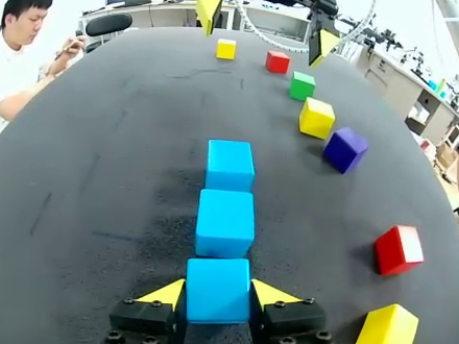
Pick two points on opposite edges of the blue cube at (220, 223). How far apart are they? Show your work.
Real span ≈ 3.0 cm
Edges: (197, 222), (254, 226)
Span in the image = √((254 - 197)² + (226 - 222)²) = 57 px
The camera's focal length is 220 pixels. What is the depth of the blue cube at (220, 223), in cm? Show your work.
Depth = focal length · real span / span in the image = 220 · 3.0 / 57 = 11.6 cm
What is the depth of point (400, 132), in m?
0.270
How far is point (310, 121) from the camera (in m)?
0.205
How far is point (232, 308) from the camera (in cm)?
9.3
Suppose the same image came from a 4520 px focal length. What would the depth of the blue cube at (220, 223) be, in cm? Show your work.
Depth = focal length · real span / span in the image = 4520 · 3.0 / 57 = 237.9 cm
